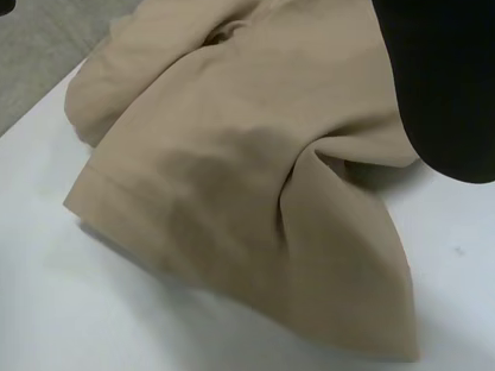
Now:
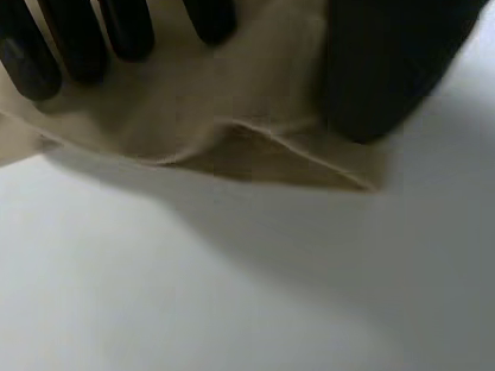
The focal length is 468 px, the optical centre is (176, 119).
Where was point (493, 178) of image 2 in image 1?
out of view
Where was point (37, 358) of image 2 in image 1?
out of view
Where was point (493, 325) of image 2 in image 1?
out of view
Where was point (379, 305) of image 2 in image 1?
out of view
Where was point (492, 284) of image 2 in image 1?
out of view
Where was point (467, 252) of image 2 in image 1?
out of view
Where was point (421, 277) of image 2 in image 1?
out of view
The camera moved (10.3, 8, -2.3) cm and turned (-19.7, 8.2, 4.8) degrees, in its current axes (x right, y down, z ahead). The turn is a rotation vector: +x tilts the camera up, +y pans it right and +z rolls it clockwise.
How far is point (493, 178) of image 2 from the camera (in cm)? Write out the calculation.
Match in image 1: out of view, so can't triangulate
Depth ≈ 10.6 cm
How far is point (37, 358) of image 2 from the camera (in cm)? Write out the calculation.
Match in image 1: out of view, so can't triangulate
Depth ≈ 14.5 cm
